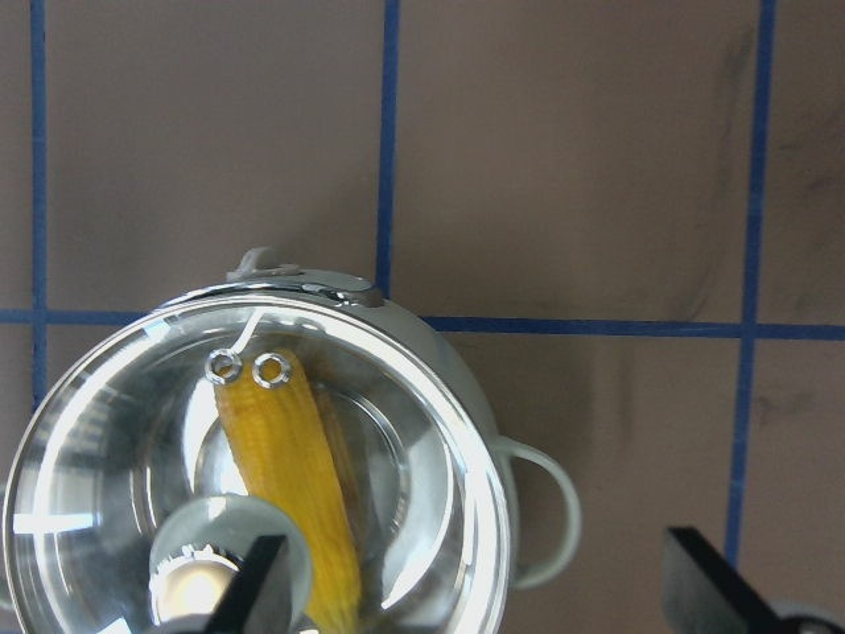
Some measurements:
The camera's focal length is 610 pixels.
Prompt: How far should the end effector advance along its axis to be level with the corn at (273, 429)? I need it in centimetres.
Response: 16.1 centimetres

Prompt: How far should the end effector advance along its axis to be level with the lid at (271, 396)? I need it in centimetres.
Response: 16.4 centimetres

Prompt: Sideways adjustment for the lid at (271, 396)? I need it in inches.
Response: Left by 3.7 inches

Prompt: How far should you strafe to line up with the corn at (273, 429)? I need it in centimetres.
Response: Left by 9.2 centimetres

